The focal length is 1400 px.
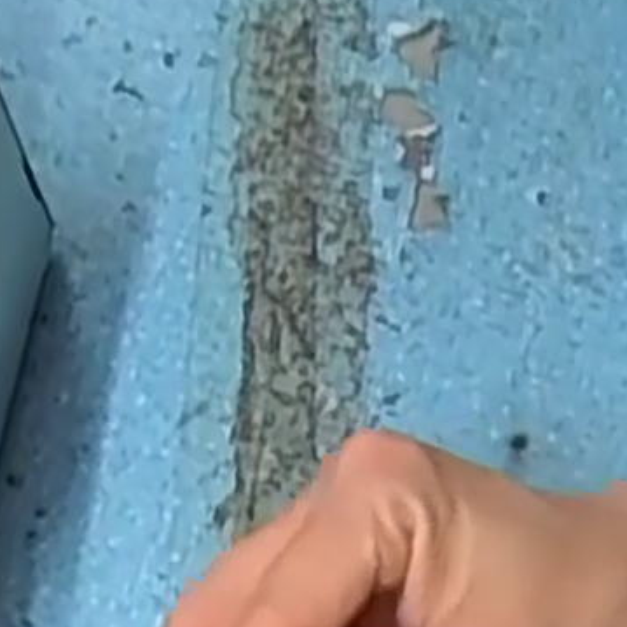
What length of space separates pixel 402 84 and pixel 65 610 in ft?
0.585

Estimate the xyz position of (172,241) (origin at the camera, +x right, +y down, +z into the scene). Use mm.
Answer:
(-39, -20, 396)

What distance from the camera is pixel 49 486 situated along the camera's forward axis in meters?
0.362

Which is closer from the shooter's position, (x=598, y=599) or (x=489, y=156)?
(x=598, y=599)

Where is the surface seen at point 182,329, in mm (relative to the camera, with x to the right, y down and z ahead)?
(-35, 4, 381)

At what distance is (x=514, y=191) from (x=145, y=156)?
0.350 ft

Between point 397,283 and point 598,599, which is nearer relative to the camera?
point 598,599

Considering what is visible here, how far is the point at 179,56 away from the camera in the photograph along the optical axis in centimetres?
42.5

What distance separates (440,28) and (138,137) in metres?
0.096

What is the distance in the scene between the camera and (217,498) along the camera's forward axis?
1.173 feet

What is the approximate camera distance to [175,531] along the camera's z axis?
1.159 feet

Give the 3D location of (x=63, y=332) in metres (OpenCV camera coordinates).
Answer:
(-0.067, 0.005, 0.384)

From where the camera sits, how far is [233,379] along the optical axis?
373 mm

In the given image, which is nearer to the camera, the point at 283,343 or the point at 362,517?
the point at 362,517

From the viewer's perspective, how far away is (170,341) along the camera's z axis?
0.379 meters

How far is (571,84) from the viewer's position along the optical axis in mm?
409

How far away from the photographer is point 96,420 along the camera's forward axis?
1.214 feet

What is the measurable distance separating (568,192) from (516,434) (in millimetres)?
76

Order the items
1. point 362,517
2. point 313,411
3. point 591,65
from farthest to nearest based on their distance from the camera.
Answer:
point 591,65 > point 313,411 > point 362,517

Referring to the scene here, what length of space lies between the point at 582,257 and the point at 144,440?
0.128m

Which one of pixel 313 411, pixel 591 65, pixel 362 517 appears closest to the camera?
pixel 362 517

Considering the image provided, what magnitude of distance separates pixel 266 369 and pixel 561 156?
106 millimetres

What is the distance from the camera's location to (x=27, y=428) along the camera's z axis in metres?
0.371
